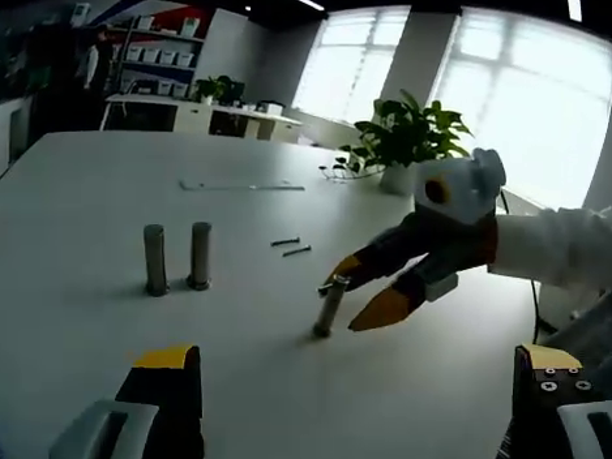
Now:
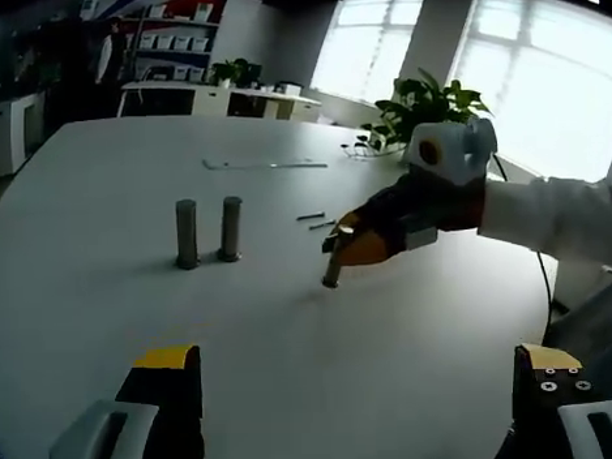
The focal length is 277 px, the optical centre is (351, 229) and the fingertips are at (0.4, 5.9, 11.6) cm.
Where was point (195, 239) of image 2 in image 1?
[164, 266]
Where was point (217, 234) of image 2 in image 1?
[186, 260]
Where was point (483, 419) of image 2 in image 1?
[474, 444]
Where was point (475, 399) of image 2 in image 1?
[463, 426]
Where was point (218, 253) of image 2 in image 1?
[188, 280]
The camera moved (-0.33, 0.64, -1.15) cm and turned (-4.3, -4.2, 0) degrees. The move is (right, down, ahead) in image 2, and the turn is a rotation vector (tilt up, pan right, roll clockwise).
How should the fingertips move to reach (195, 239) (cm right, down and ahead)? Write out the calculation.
Same point in image 1: (164, 266)
Lens distortion: too large to triangulate
Depth by eye ≈ 23.2 cm
Right of the camera ≈ -14.7 cm
Down from the camera ≈ 0.9 cm
From the fingertips = (right, down, depth) − fingertips = (-14.7, 0.9, 23.2) − (0.4, 5.9, 11.6) = (-15.1, -5.0, 11.6) cm
Between the fingers? no
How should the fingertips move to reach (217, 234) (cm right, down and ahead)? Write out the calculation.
Same point in image 1: (186, 260)
Lens distortion: too large to triangulate
Depth by eye ≈ 29.9 cm
Right of the camera ≈ -15.8 cm
Down from the camera ≈ 0.5 cm
From the fingertips = (right, down, depth) − fingertips = (-15.8, 0.5, 29.9) − (0.4, 5.9, 11.6) = (-16.2, -5.4, 18.3) cm
Between the fingers? no
